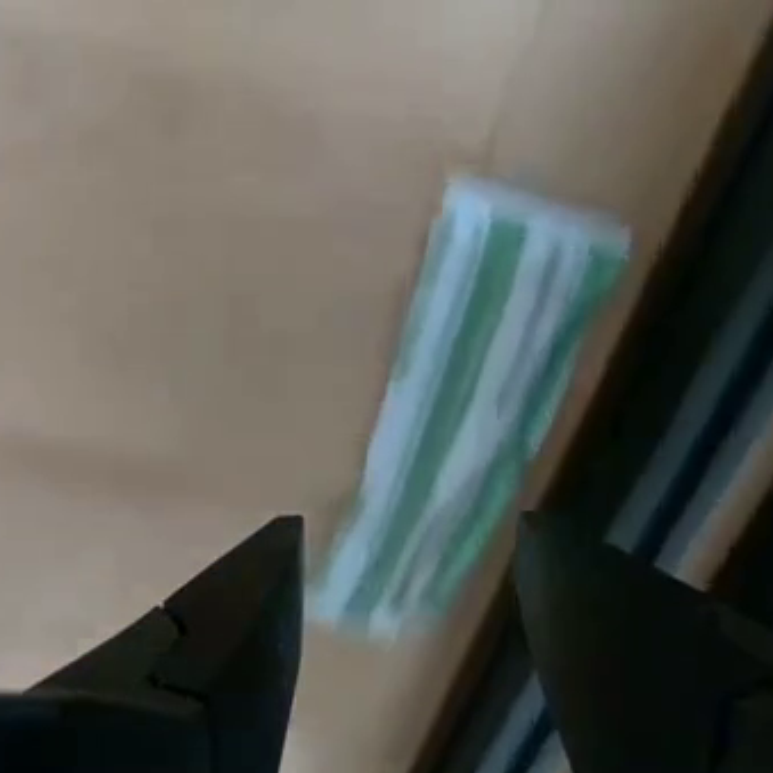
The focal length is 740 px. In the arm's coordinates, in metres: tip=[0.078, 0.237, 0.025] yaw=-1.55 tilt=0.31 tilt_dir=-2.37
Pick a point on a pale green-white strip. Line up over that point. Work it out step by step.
Pale green-white strip: at (482, 397)
Where the gripper would land: (367, 440)
Offset right in the image ≈ 0.021 m
Offset up in the image ≈ 0.007 m
Image right, in the arm's axes = (cos(yaw), sin(yaw)) = (cos(-1.55), sin(-1.55)) = (0.021, -1.000)
Image up, in the arm's axes = (-sin(yaw), cos(yaw)) = (1.000, 0.021)
Move = offset right × image right + offset up × image up = 0.021 × (0.021, -1.000) + 0.007 × (1.000, 0.021) = (0.007, -0.021) m
Target = tip + move = (0.078, 0.237) + (0.007, -0.021) = (0.085, 0.216) m
Length of the move = √(0.007² + (-0.021)²) = 0.022 m
Lined up before the move (within 0.02 m)? 0.022 ≥ 0.02, so no
